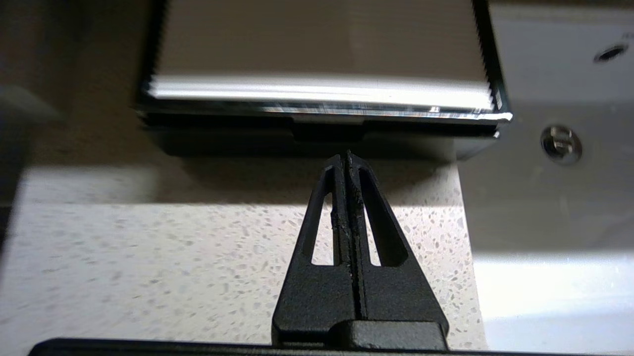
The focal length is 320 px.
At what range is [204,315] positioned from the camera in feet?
0.682

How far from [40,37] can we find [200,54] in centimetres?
12.8

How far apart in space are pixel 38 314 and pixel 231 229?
0.127 metres

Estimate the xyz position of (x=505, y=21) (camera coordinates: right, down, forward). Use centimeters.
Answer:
(19.4, -16.7, 32.9)

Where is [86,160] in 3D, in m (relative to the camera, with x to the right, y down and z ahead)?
(-0.168, -0.016, 0.235)

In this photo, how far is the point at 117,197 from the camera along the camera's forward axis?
0.228 m

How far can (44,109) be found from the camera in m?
0.226

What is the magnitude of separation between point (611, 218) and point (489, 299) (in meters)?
0.216

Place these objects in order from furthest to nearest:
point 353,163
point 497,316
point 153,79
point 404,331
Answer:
point 497,316 → point 153,79 → point 353,163 → point 404,331

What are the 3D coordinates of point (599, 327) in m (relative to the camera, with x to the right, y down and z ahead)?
(0.316, 0.163, 0.358)

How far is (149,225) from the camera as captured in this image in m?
0.224

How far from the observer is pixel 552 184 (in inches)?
16.93

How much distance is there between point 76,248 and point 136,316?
0.063 metres

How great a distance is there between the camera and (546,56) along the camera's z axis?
37.7 centimetres

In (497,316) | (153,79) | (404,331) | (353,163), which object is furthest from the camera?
(497,316)

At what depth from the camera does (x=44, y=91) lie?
223 millimetres

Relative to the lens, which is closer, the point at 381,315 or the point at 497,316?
the point at 381,315

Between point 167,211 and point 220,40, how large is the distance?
121 mm

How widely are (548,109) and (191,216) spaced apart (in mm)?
498

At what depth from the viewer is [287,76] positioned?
19.2cm

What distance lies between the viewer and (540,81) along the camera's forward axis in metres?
0.420

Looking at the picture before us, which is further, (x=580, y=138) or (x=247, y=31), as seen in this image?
(x=580, y=138)
